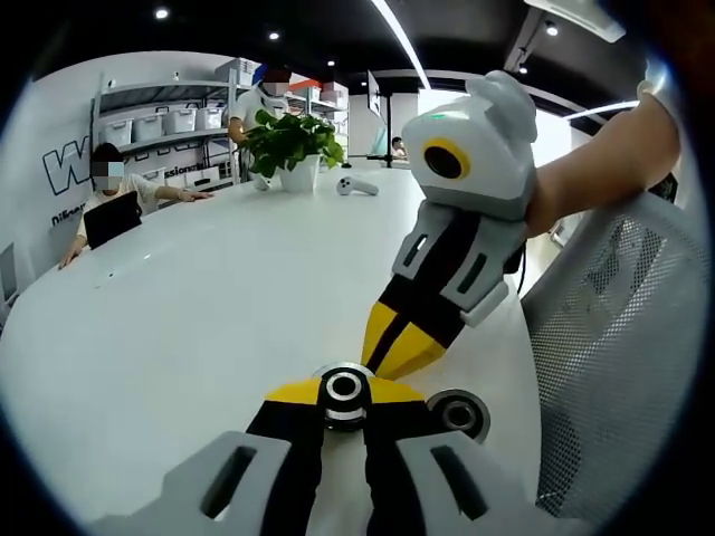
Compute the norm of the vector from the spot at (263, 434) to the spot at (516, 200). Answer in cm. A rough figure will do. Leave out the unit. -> 15
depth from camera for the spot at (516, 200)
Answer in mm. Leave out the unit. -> 95
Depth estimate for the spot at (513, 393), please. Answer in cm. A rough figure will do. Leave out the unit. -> 12
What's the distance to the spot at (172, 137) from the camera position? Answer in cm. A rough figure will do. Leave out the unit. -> 132
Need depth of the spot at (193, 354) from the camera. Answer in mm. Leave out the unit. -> 154
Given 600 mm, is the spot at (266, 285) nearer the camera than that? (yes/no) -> yes
